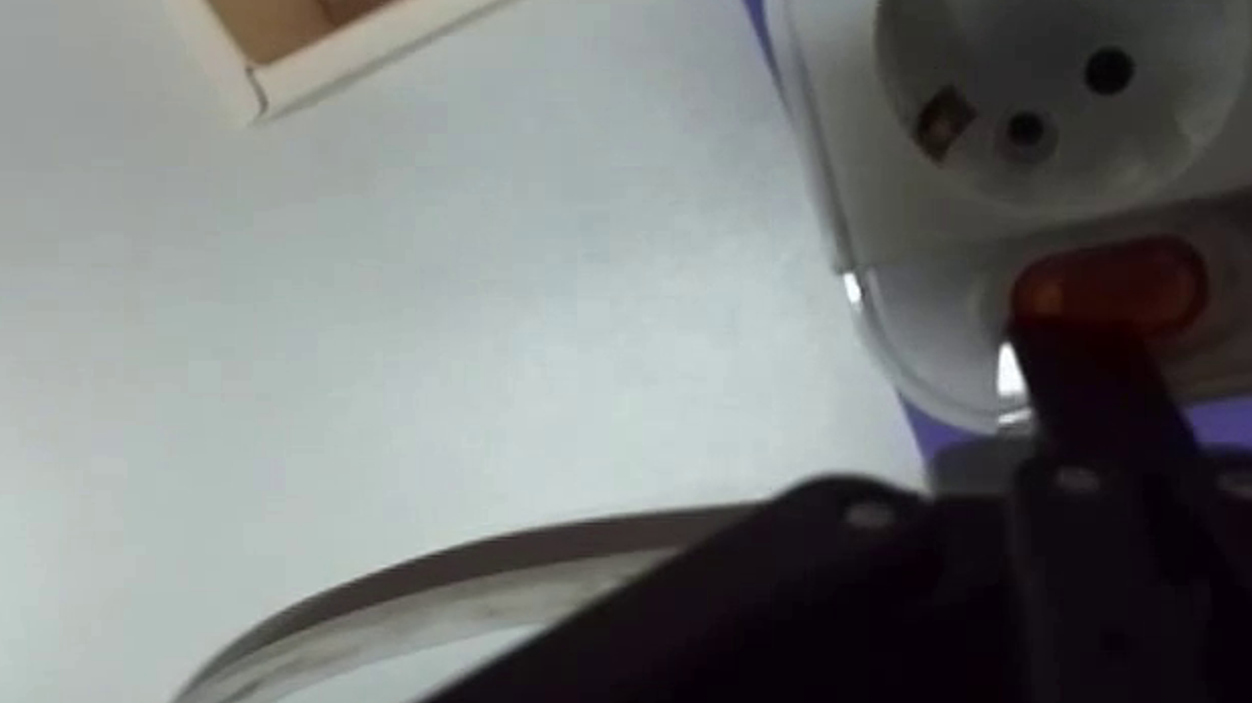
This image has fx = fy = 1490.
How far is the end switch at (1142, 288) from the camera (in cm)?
16.6
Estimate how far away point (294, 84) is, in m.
0.185
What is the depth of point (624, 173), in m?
0.213
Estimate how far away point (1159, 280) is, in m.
0.167
